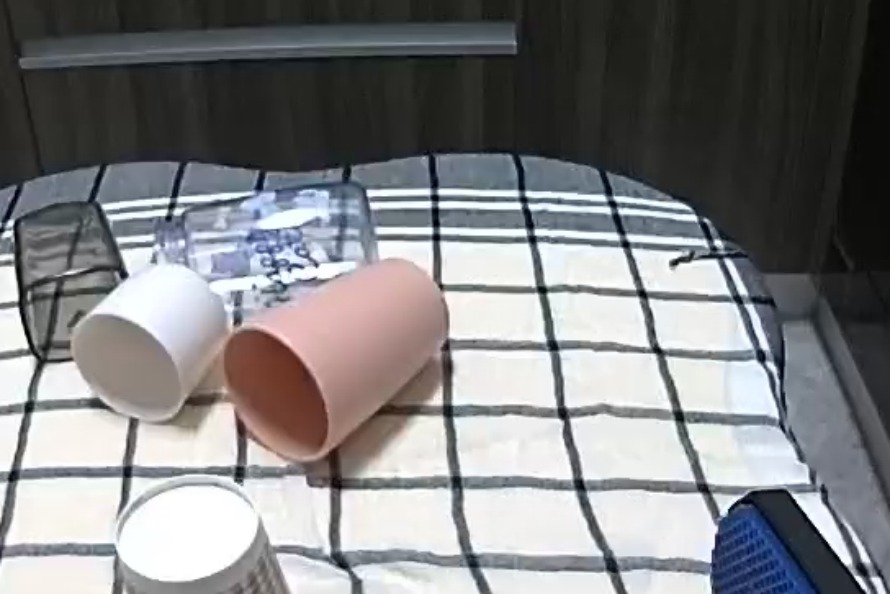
Input: If someone meant to list the white cup seen at <151, 344> and the pink cup seen at <331, 357> from left to right but mistakenly went right to left, which would they name first, the pink cup seen at <331, 357> or the white cup seen at <151, 344>?
Output: the pink cup
Input: From the camera's view, is the claim 'the white cup seen at <151, 344> is not right of the pink cup seen at <331, 357>' mistaken?
Output: no
